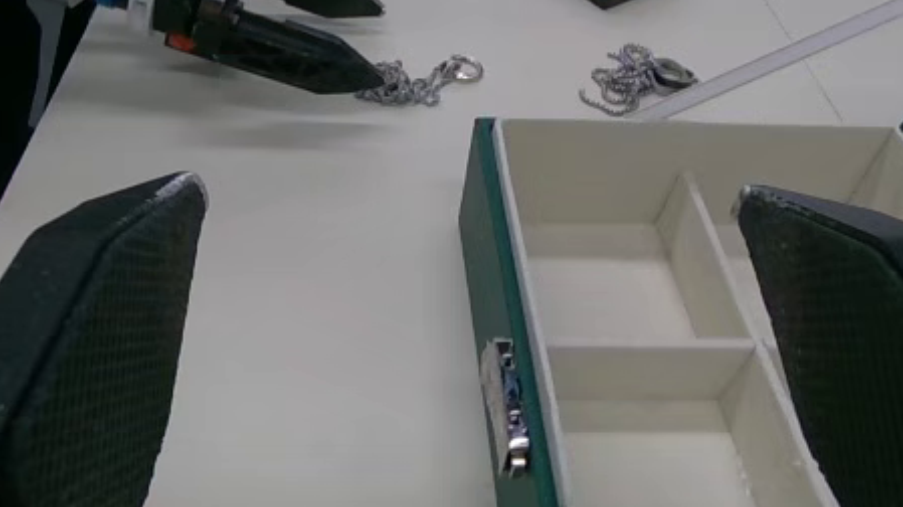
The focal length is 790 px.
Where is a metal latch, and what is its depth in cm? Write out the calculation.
Pixel: (501, 383)
Endpoints: (493, 341), (518, 475)
Size in the image = √((518 − 493)² + (475 − 341)²) = 136 px
Real size ≈ 3.5 cm
Distance from the camera = focal length × real size / size in the image = 790 × 3.5 / 136 = 20.3 cm
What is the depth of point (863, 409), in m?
0.076
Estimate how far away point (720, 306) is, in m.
0.266
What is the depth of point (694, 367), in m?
0.249
